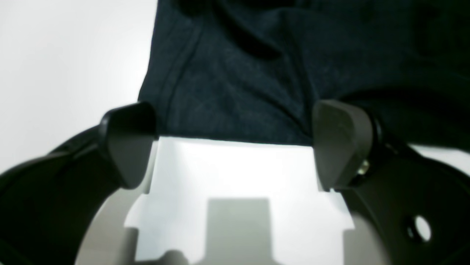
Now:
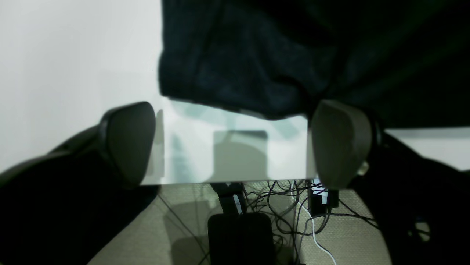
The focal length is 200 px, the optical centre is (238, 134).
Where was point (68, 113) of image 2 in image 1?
out of view
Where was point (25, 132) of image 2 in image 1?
out of view
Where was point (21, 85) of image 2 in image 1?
out of view
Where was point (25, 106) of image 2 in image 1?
out of view
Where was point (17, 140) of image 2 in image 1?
out of view
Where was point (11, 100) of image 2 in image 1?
out of view
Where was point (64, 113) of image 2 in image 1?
out of view
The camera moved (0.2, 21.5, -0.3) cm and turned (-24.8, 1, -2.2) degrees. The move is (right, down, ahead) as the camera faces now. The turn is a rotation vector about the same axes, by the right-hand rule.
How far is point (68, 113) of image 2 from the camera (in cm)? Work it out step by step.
Match in image 1: out of view, so can't triangulate
Estimated depth ≈ 13.6 cm
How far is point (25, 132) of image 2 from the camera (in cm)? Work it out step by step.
Match in image 1: out of view, so can't triangulate
Estimated depth ≈ 14.2 cm
